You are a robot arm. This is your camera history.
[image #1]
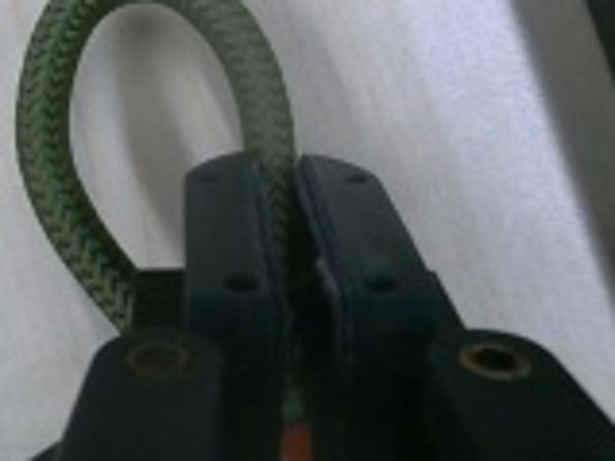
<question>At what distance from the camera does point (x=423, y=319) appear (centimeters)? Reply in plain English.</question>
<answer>In camera coordinates, point (x=423, y=319) has a depth of 7.8 cm.</answer>
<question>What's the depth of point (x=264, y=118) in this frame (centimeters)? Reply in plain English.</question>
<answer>The scene depth at point (x=264, y=118) is 9.2 cm.</answer>
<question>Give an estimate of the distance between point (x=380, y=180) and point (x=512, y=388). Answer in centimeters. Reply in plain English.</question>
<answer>The distance separating point (x=380, y=180) and point (x=512, y=388) is roughly 5.5 cm.</answer>
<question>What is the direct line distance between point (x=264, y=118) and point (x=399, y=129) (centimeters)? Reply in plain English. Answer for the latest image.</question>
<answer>In the real scene, point (x=264, y=118) and point (x=399, y=129) are separated by 3.3 cm, point to point.</answer>
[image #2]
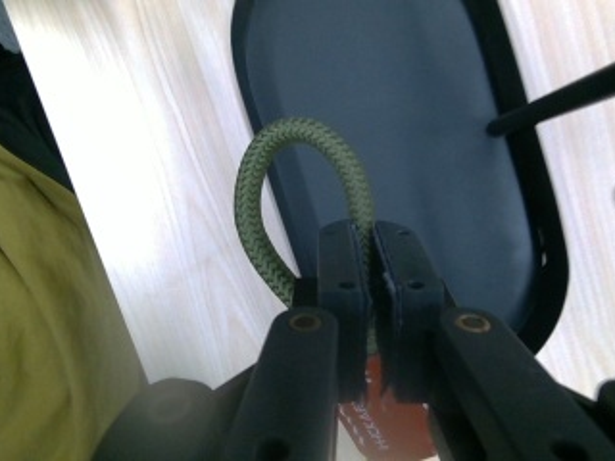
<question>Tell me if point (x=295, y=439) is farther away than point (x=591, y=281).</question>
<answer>no</answer>
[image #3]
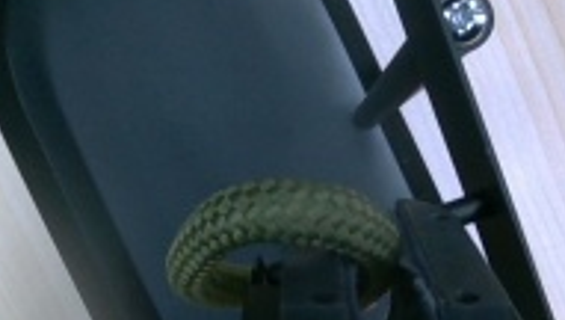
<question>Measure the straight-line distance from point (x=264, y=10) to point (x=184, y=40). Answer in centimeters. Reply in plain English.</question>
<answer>The real-world distance between point (x=264, y=10) and point (x=184, y=40) is approximately 3.9 cm.</answer>
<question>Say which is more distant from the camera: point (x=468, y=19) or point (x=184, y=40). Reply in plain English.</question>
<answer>Between point (x=468, y=19) and point (x=184, y=40), the more distant from the lens is point (x=184, y=40).</answer>
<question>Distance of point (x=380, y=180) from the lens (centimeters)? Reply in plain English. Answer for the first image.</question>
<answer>The photo places point (x=380, y=180) at a depth of 12.1 cm.</answer>
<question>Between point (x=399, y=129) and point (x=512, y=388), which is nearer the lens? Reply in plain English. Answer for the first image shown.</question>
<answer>From the camera's viewpoint, the closer of point (x=512, y=388) and point (x=399, y=129) is point (x=512, y=388).</answer>
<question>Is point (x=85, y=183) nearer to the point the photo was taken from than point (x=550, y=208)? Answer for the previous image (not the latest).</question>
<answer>no</answer>
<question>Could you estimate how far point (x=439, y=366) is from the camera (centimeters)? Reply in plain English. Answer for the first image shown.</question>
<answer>Judging by eye, point (x=439, y=366) is 7.3 cm from the camera.</answer>
